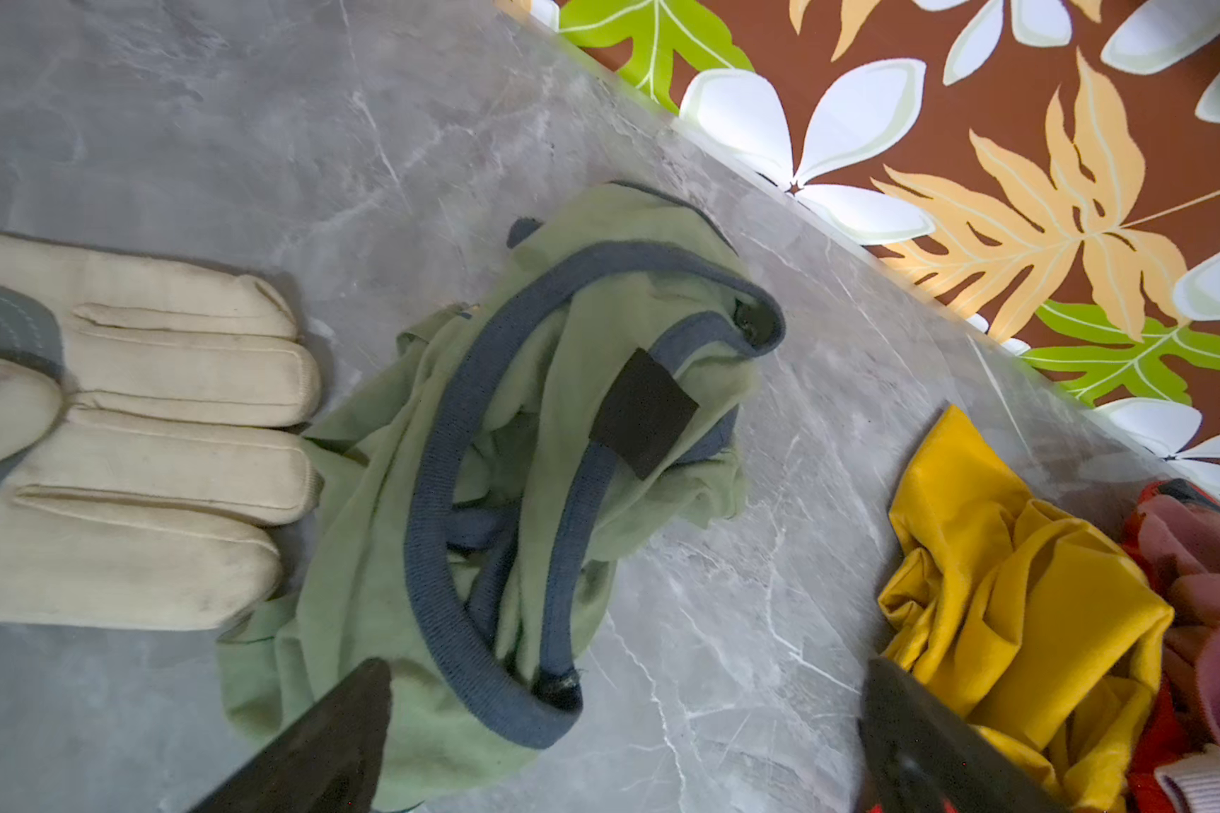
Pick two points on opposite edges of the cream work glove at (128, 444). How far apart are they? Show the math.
Real size ≈ 14.0 cm
Edge pixels: (122, 626), (135, 257)
Size in pixels = sqrt((135 - 122)^2 + (626 - 257)^2) = 369 px
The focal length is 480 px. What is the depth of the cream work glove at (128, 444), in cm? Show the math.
Distance = focal length * real size / size in pixels = 480 * 14.0 / 369 = 18.2 cm
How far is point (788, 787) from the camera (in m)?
0.25
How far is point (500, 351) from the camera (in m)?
0.20
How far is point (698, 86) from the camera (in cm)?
37.2
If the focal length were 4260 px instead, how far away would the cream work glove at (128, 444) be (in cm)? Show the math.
Distance = focal length * real size / size in pixels = 4260 * 14.0 / 369 = 161.6 cm
